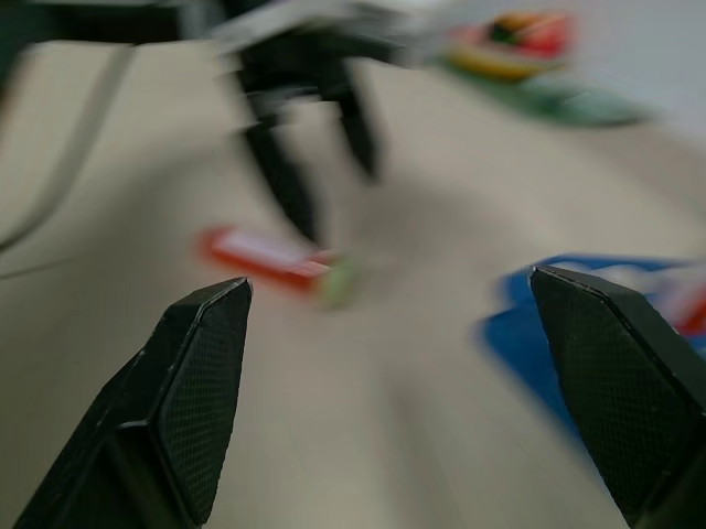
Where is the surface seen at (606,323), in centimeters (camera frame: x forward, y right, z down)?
(7.3, 4.3, 1.0)

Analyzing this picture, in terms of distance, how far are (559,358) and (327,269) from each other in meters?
0.184

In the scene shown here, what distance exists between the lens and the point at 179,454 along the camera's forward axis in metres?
0.062

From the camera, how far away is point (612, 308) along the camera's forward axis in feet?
0.237

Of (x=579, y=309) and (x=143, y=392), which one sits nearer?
(x=143, y=392)

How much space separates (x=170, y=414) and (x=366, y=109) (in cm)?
23.5

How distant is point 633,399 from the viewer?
66 millimetres

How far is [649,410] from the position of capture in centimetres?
6.3

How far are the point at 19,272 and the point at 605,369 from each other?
32.8 centimetres

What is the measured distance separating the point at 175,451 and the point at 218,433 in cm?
1.7

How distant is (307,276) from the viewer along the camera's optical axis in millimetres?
263

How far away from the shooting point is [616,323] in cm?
7.0

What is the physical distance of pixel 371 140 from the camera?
273 mm

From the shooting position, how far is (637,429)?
6.5 centimetres

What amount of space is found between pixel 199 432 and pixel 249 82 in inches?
7.10

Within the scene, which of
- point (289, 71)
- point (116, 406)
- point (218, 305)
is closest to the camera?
point (116, 406)

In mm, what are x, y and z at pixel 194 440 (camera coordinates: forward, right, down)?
(66, -23, 27)

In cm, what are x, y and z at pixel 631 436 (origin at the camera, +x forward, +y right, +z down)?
(6.7, 4.4, 2.7)

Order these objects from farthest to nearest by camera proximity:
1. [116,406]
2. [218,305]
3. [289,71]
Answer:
[289,71], [218,305], [116,406]

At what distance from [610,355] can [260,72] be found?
190 millimetres

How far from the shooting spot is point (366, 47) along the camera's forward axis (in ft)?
0.653

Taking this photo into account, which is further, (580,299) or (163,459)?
(580,299)
